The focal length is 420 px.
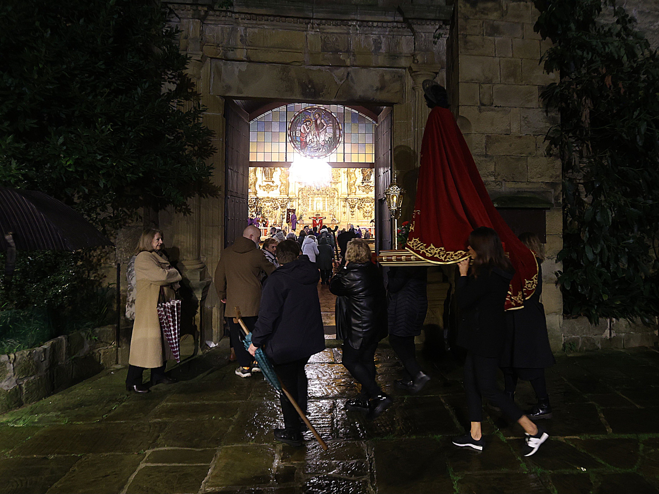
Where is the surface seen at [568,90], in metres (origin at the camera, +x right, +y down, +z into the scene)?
(3.15, -2.06, 5.48)

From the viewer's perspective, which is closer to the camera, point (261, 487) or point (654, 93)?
point (261, 487)

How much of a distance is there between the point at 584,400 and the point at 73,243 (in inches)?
179

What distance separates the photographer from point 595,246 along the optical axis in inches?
204

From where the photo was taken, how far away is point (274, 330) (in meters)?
3.03

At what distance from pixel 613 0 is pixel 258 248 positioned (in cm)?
577

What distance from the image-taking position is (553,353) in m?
5.41

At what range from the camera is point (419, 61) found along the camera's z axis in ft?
19.8

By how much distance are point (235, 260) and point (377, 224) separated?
3.04 m

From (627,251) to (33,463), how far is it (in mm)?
6320

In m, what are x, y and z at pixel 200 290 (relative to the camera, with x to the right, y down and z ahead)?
(-1.71, 0.58, 5.61)

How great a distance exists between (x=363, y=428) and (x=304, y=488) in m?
0.90

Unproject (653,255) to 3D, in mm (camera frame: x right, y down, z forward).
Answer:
(4593, 119, 5868)

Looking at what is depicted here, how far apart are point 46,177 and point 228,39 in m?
3.05

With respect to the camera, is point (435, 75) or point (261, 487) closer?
point (261, 487)

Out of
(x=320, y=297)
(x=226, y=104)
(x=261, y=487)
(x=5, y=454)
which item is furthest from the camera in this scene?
(x=320, y=297)

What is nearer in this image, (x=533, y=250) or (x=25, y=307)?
(x=533, y=250)

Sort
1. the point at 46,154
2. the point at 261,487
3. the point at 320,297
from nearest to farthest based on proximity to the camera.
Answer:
the point at 261,487
the point at 46,154
the point at 320,297

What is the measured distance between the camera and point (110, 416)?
3639mm

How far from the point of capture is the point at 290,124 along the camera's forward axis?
29.5 feet

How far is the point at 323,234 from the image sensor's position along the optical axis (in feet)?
36.7

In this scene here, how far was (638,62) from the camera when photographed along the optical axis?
558cm

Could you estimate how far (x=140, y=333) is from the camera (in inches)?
166
